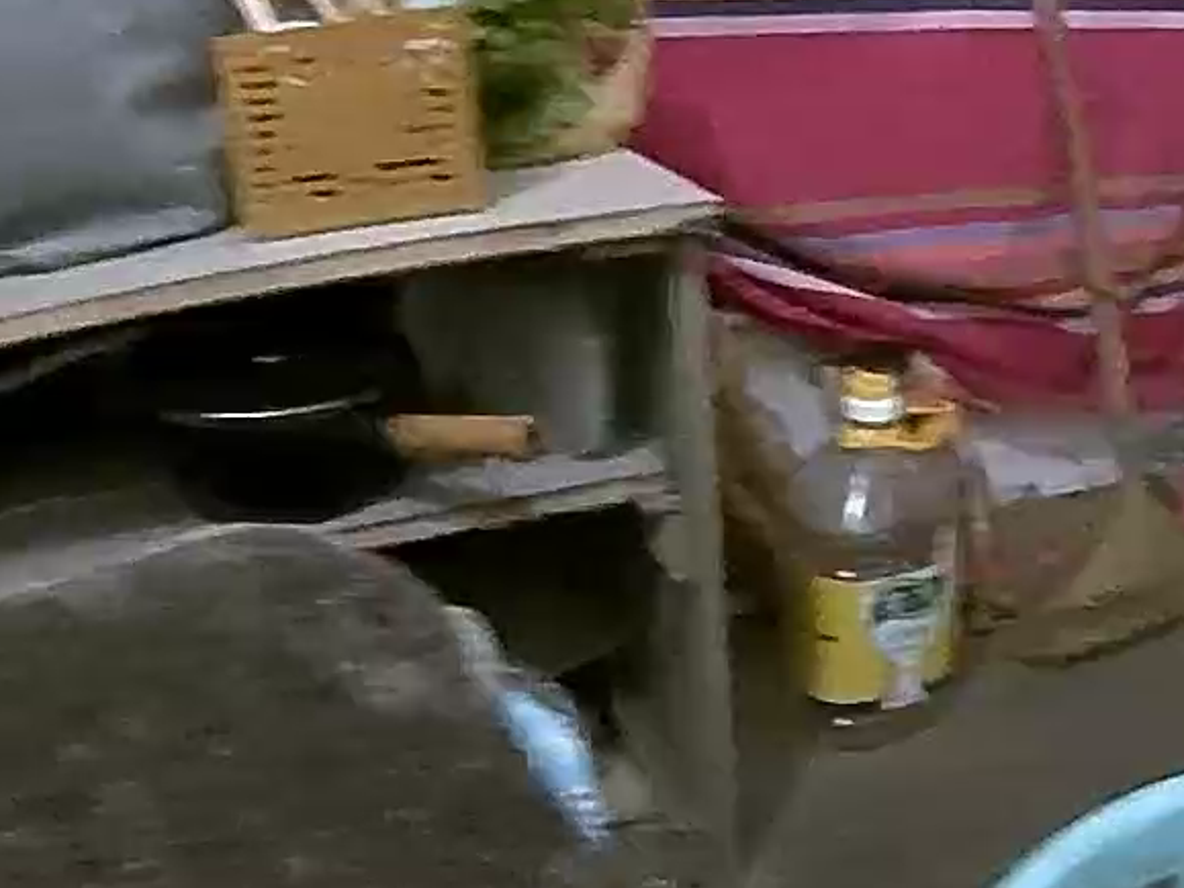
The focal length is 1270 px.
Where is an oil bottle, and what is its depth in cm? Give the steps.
Location: (882, 498)
Endpoints: (875, 365), (875, 733)
Size in pixels = 733 - 365 = 368 px
Physical size ≈ 33.9 cm
Distance = focal length * physical size / size in pixels = 1270 * 33.9 / 368 = 117.0 cm
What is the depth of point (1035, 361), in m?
1.332
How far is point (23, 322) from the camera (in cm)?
68.6
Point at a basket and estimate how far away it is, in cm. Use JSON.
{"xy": [348, 119], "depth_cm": 72.6}
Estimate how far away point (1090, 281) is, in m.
1.283
